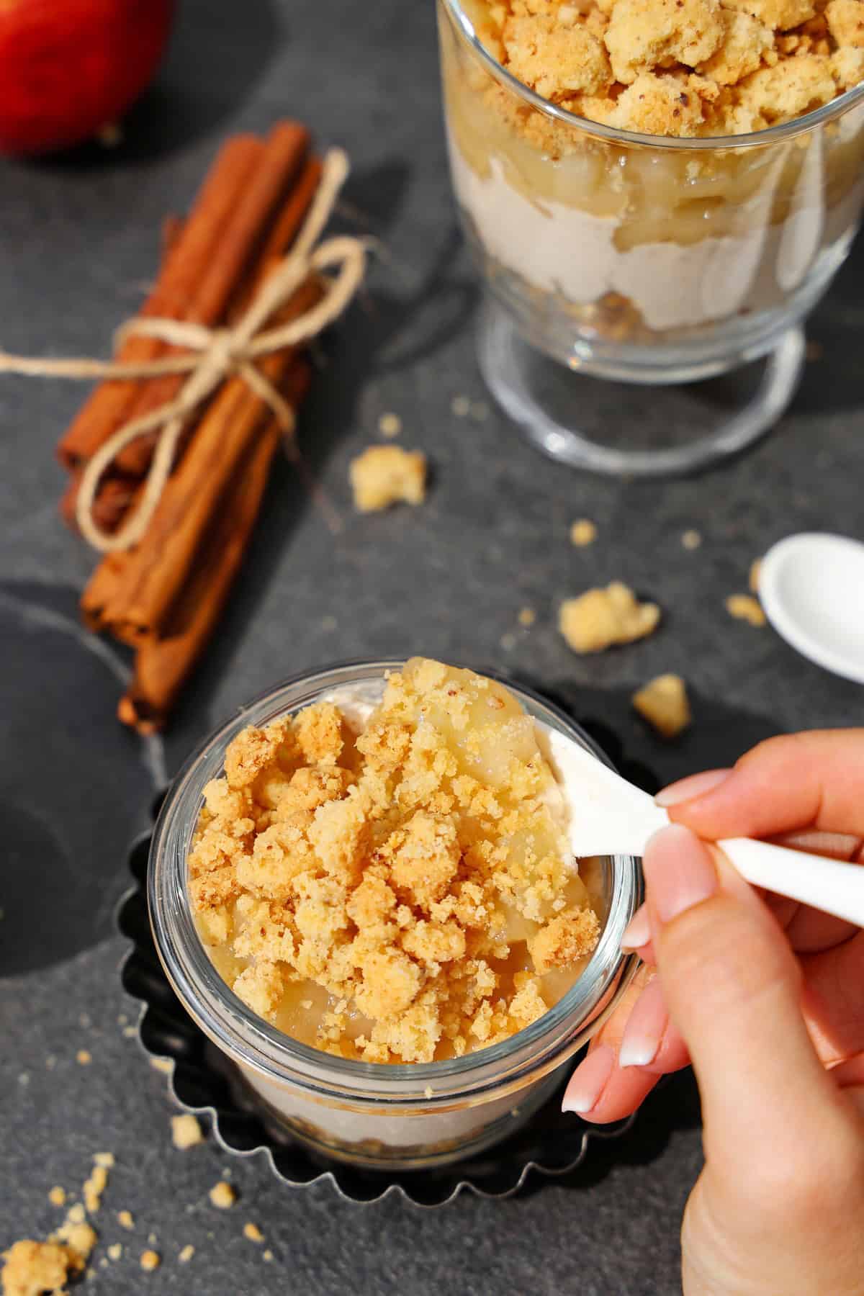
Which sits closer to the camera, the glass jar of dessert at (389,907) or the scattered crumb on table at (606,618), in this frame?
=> the glass jar of dessert
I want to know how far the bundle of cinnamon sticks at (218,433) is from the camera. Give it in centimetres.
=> Its depth is about 32 centimetres.
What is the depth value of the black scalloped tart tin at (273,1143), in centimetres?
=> Close to 28 centimetres.
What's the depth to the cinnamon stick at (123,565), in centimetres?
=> 32 centimetres, roughly.
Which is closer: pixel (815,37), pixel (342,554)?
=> Pixel (815,37) sits closer.
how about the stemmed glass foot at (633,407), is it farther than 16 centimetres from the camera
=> Yes.
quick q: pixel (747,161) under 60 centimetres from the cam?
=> Yes.
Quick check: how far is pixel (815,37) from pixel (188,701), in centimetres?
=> They're about 15 centimetres apart.
